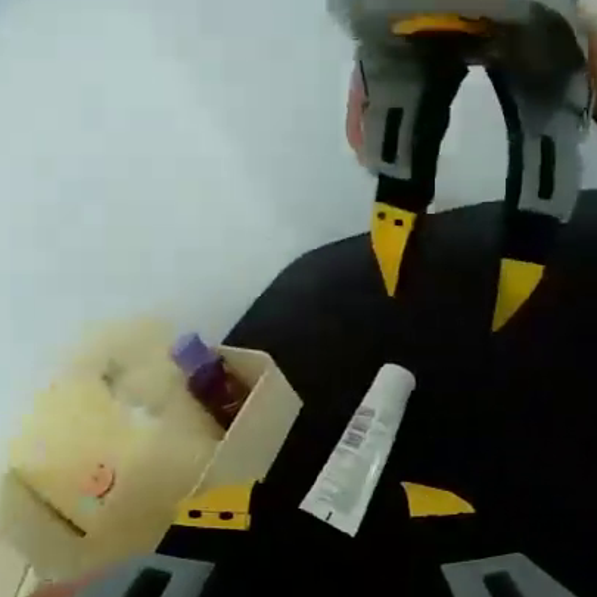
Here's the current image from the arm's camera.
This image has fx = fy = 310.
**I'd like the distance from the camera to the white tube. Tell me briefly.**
Maybe 184 mm.

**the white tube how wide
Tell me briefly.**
32 mm or so.

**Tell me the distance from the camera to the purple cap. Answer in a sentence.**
I'd estimate 209 mm.

